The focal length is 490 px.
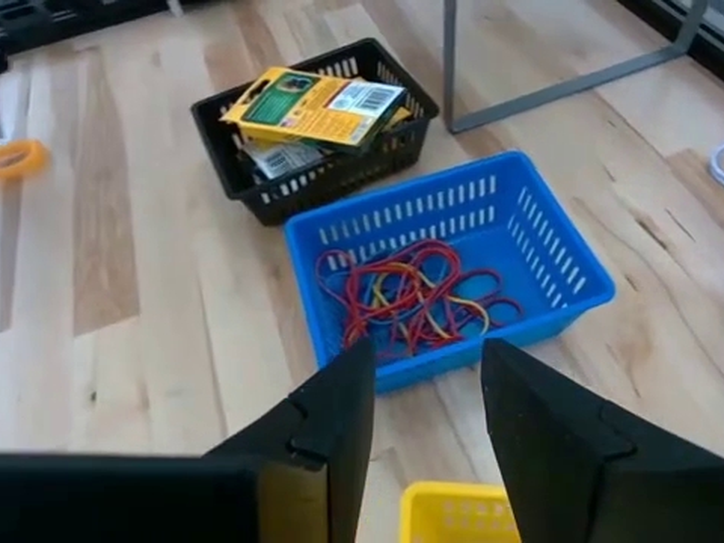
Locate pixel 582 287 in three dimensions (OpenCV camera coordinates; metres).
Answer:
(0.120, 0.009, 0.259)

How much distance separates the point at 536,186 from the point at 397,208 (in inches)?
3.31

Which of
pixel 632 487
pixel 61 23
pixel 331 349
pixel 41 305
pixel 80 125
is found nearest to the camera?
pixel 632 487

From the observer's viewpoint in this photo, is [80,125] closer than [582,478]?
No

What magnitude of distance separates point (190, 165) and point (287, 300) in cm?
16.9

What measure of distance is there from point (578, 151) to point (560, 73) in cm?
9.9

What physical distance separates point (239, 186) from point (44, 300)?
0.532ft

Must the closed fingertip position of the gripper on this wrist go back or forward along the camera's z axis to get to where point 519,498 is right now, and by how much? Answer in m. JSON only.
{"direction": "back", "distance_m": 0.027}

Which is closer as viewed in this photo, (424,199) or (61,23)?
(424,199)

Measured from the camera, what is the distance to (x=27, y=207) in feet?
1.36

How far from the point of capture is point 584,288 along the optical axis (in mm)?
258

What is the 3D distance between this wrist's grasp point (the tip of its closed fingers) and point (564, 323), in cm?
17.8

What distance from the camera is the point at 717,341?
27.4 cm

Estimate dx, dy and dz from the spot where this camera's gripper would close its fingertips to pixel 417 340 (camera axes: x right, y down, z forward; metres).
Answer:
(0.018, 0.022, 0.183)

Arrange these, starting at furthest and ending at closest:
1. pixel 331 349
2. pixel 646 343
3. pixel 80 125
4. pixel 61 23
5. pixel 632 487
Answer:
1. pixel 61 23
2. pixel 80 125
3. pixel 646 343
4. pixel 331 349
5. pixel 632 487

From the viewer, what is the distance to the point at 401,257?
1.043ft

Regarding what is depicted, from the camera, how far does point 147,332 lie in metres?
0.33

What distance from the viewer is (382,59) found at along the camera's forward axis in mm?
383

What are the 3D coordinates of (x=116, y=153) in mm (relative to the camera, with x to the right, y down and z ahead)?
(-216, -105, 440)

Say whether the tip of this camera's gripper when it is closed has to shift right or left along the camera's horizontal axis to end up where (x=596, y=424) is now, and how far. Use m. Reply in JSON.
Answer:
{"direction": "right", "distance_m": 0.016}

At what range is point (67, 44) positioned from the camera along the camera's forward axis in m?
0.56

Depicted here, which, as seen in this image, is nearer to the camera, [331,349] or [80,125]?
[331,349]

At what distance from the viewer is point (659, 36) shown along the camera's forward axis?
0.43 metres

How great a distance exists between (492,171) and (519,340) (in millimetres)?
109

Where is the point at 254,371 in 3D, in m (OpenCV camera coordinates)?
(-0.066, 0.062, 0.305)

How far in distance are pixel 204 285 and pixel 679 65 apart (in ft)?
1.42

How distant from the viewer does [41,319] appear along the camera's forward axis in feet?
1.15
